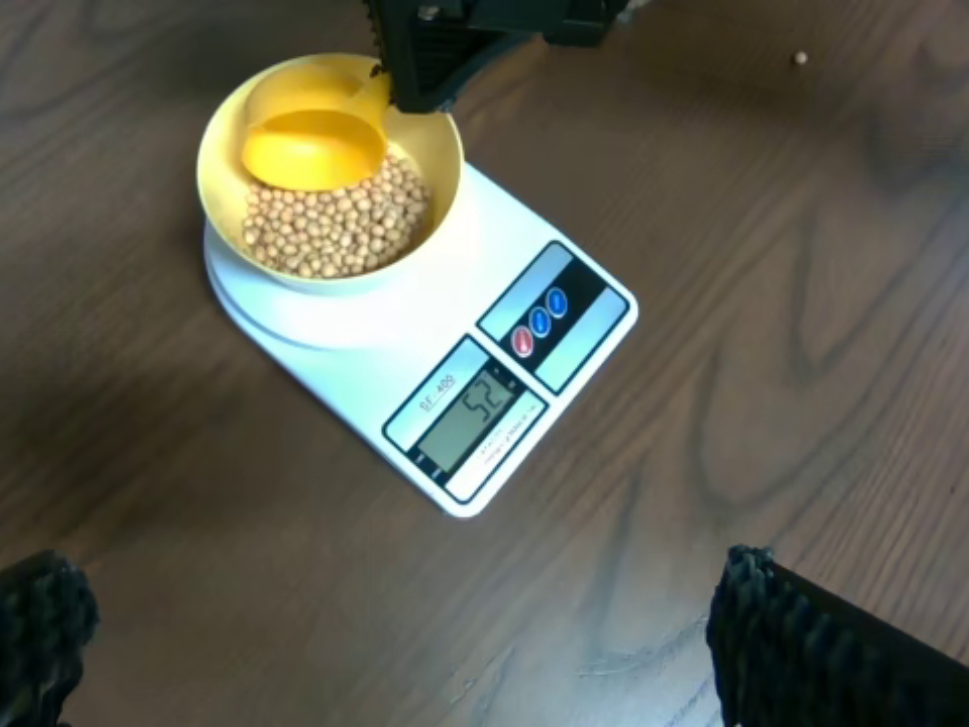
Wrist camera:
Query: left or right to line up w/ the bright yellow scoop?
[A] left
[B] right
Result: A
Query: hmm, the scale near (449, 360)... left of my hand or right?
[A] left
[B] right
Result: B
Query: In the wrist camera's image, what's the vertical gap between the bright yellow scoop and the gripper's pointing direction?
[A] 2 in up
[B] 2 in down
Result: A
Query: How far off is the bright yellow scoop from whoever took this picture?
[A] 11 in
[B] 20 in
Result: A
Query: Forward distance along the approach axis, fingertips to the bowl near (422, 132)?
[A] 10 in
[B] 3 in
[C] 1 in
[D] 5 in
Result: A
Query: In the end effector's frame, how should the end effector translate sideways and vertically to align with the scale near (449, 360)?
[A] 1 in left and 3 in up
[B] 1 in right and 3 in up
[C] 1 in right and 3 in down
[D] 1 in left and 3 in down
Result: C
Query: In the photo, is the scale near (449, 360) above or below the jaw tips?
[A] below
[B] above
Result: B
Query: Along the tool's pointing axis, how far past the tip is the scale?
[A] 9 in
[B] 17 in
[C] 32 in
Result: A
